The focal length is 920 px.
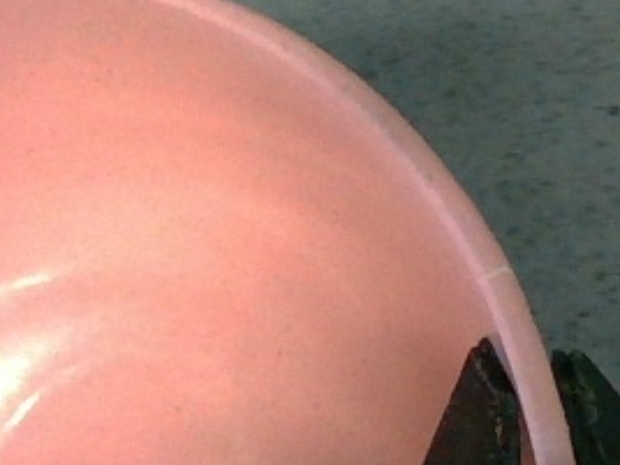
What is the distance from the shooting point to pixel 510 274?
0.087 metres

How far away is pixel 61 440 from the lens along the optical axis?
0.152 m

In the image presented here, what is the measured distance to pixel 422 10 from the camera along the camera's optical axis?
29.3 cm

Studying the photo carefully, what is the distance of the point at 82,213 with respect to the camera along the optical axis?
14.8cm

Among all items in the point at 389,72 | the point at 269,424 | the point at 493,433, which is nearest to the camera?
the point at 493,433

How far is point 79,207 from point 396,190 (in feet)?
0.223

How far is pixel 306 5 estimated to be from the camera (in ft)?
1.019

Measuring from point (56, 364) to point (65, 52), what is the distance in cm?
5.7

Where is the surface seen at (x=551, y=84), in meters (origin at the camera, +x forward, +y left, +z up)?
(0.264, -0.071, 0.044)

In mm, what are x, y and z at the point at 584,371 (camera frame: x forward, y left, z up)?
(89, -27, -14)

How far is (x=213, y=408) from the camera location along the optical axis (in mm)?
144

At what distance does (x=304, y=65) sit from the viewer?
0.092 meters

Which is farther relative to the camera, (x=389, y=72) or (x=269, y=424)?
(x=389, y=72)

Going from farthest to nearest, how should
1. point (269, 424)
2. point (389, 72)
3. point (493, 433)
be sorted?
1. point (389, 72)
2. point (269, 424)
3. point (493, 433)

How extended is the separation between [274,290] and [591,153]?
14.3cm

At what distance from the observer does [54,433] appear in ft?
0.500

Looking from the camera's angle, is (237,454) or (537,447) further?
(237,454)

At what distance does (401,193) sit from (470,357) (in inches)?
0.71

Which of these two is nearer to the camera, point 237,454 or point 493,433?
point 493,433

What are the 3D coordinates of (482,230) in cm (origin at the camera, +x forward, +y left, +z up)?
(8.8, -1.7, 0.0)

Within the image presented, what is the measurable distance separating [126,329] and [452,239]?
0.077 metres

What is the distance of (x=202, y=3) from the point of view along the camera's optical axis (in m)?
0.096

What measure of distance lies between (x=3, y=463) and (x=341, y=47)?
0.183 metres
